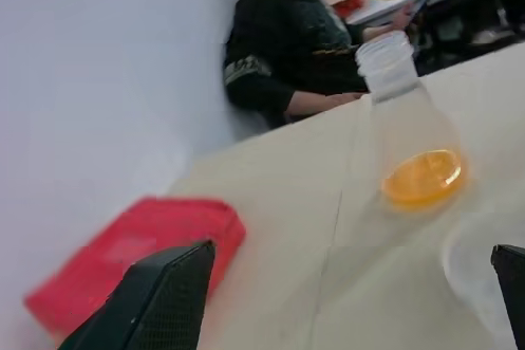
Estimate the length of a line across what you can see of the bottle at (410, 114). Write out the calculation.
Physical span ≈ 17.5 cm
Opposite edges: (395, 31), (428, 206)
Span in the image = √((428 − 395)² + (206 − 31)²) = 178 px
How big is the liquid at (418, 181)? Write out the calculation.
Physical span ≈ 9.3 cm
Opposite edges: (385, 196), (463, 163)
Span in the image = √((463 − 385)² + (196 − 163)²) = 85 px
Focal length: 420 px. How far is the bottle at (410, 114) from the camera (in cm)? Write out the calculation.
Depth = focal length × physical span ÷ span in the image = 420 × 17.5 ÷ 178 = 41.3 cm
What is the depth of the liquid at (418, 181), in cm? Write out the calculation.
Depth = focal length × physical span ÷ span in the image = 420 × 9.3 ÷ 85 = 46.0 cm
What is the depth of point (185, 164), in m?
0.889
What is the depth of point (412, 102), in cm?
37.5
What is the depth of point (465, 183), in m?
0.446
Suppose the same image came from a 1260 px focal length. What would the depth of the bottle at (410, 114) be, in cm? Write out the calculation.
Depth = focal length × physical span ÷ span in the image = 1260 × 17.5 ÷ 178 = 123.9 cm
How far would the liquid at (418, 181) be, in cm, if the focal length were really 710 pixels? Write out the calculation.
Depth = focal length × physical span ÷ span in the image = 710 × 9.3 ÷ 85 = 77.7 cm
